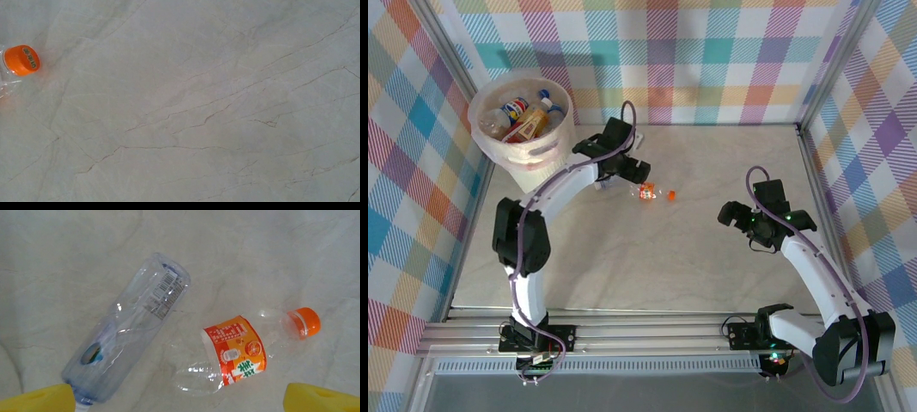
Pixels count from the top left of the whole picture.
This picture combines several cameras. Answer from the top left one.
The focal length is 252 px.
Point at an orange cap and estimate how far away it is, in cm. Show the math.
Pixel: (24, 59)
Endpoints: (16, 46), (26, 75)
Apparent size = √((26 - 16)² + (75 - 46)²) = 31 px
Physical size ≈ 3.0 cm
Depth = focal length · physical size / apparent size = 252 · 3.0 / 31 = 24.4 cm
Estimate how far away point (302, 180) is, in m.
0.195
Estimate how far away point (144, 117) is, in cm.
24.1
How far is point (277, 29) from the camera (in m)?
0.196
